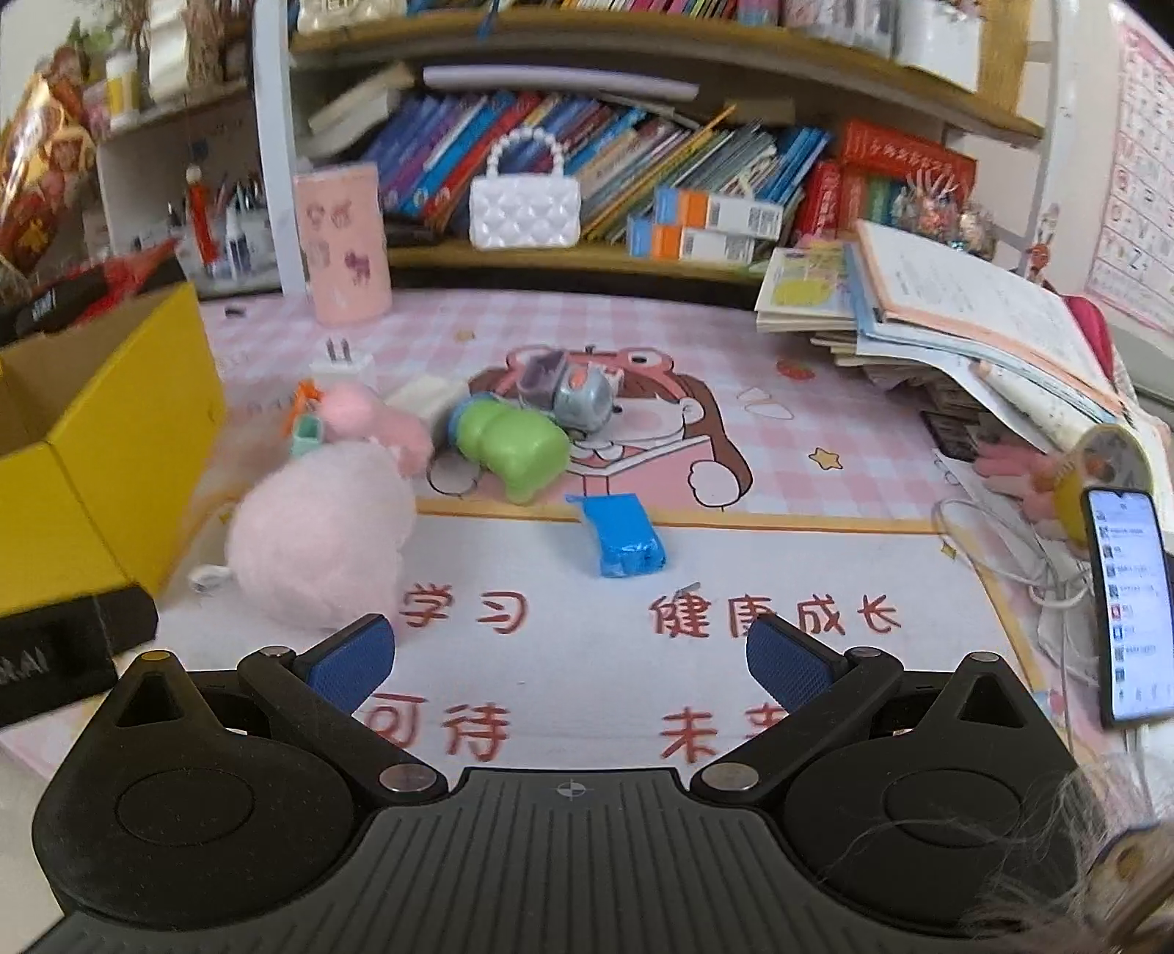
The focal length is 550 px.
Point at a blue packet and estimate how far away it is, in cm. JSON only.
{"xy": [621, 535], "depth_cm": 27.3}
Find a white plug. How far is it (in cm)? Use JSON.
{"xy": [344, 360], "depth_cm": 35.2}
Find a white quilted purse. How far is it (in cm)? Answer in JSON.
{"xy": [525, 205], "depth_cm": 55.3}
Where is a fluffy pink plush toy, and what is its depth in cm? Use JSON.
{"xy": [322, 529], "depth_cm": 20.5}
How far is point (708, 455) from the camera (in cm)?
36.2
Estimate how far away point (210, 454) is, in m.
0.349
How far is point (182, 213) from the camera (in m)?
0.683
